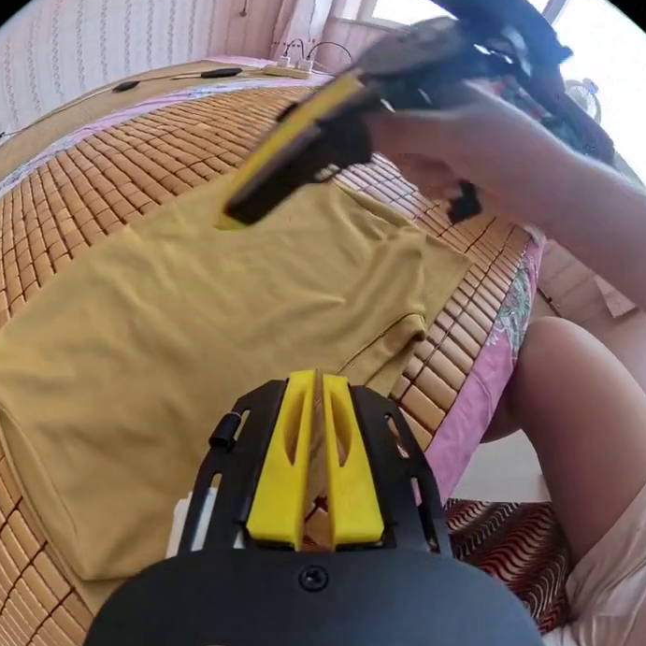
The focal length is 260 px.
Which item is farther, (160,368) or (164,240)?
(164,240)

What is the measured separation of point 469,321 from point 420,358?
10.3 centimetres

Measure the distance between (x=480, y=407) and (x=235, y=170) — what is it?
459 mm

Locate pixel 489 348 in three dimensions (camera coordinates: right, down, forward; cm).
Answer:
(20.7, 2.4, 28.9)

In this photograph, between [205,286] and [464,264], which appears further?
[464,264]

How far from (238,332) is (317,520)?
16.2cm

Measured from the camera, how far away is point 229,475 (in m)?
0.066

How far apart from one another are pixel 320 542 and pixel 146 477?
136 mm

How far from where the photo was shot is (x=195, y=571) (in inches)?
1.40

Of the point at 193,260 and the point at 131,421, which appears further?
the point at 193,260

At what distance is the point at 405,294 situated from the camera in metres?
0.281

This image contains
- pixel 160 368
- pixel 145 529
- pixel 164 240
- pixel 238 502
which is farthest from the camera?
pixel 164 240

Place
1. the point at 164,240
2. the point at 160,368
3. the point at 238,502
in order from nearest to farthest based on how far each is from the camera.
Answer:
the point at 238,502
the point at 160,368
the point at 164,240

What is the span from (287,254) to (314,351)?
11.4cm

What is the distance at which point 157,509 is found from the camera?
131mm

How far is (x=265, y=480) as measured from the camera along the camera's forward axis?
6.6 centimetres

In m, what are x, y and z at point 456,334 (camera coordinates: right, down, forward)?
(0.152, 0.009, 0.277)

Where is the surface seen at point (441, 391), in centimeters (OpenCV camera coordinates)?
(11.6, 6.3, 23.4)

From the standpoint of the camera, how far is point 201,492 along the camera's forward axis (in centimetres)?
6.0

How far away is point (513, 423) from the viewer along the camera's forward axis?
1.216 feet

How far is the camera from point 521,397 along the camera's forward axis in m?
0.330

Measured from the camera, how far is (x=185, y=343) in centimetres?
20.1

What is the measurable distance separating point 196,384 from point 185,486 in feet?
0.253
